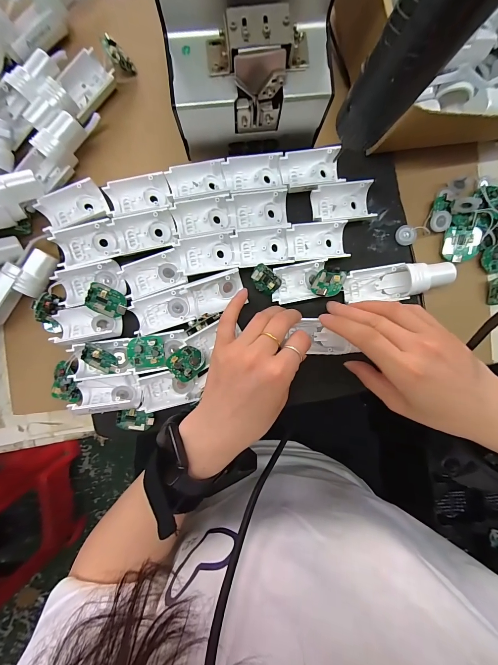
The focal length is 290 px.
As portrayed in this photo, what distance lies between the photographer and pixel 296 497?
28.3 centimetres

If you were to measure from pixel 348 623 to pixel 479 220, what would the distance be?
0.357m

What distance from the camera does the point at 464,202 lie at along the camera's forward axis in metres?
0.277

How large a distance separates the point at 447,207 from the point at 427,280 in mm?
105

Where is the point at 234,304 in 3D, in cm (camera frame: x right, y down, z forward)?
(-1.2, -2.4, 24.3)

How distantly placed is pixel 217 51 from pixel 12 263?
0.825 ft

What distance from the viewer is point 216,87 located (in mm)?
220

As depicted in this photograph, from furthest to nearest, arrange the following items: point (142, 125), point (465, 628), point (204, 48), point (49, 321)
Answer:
point (142, 125)
point (49, 321)
point (204, 48)
point (465, 628)

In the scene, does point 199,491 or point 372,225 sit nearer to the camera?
point 199,491

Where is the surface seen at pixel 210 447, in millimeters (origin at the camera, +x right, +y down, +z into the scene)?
(-30, 90, 224)

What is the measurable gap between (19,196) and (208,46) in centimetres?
20.0

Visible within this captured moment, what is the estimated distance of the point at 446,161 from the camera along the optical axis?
302 mm

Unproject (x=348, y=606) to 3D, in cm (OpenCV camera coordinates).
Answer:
(6.6, 18.2, 19.1)

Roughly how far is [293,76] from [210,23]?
0.074m

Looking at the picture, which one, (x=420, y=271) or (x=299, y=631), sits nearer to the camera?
(x=299, y=631)

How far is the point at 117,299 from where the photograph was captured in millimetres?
264

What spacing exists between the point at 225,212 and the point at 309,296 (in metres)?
0.117

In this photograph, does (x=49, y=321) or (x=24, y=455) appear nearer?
(x=49, y=321)

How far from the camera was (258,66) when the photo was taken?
0.207 metres

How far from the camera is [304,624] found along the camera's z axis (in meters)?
0.181

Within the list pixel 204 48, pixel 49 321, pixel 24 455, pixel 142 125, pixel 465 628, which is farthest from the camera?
pixel 24 455

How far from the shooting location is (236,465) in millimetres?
263

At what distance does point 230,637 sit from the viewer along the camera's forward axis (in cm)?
17.4
